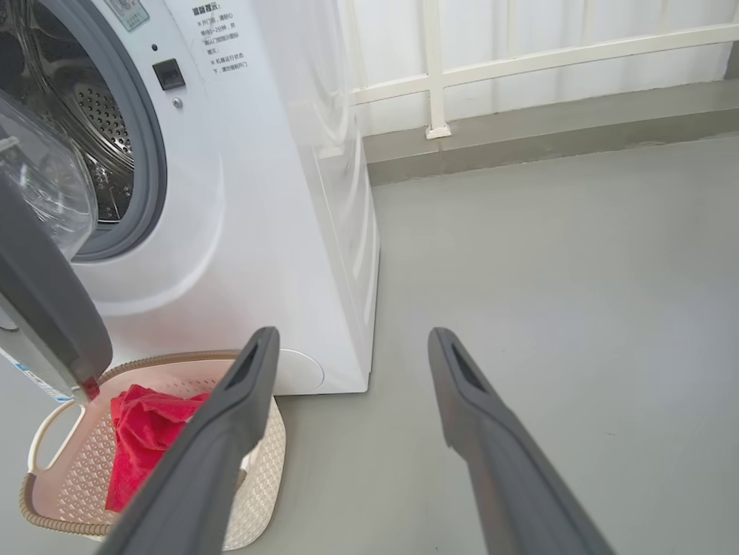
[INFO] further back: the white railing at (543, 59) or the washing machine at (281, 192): The white railing
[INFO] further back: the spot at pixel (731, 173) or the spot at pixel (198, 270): The spot at pixel (731, 173)
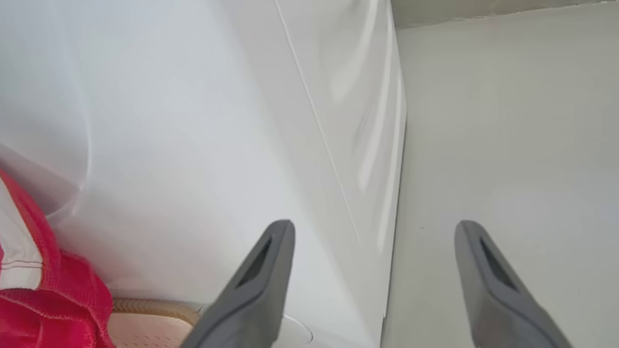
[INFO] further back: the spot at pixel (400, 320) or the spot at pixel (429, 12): The spot at pixel (429, 12)
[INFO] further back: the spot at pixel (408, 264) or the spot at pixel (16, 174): The spot at pixel (408, 264)
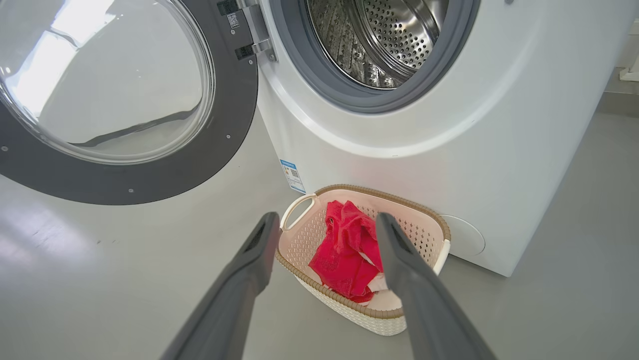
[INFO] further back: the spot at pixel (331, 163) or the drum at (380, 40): The drum at (380, 40)
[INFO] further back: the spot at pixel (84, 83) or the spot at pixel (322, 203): The spot at pixel (322, 203)
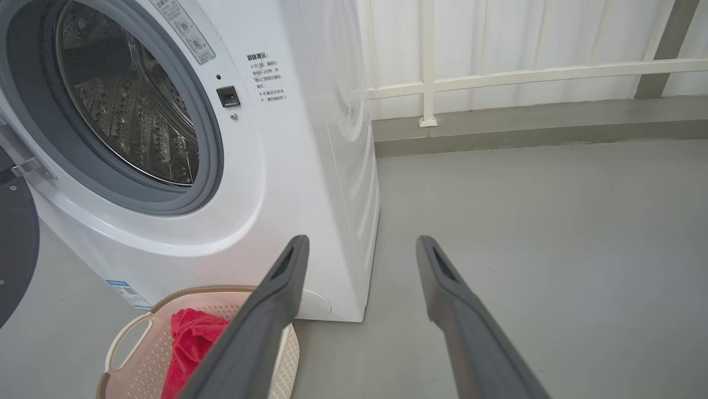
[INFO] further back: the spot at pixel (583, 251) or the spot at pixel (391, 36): The spot at pixel (391, 36)
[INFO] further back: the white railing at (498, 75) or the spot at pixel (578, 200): The white railing at (498, 75)
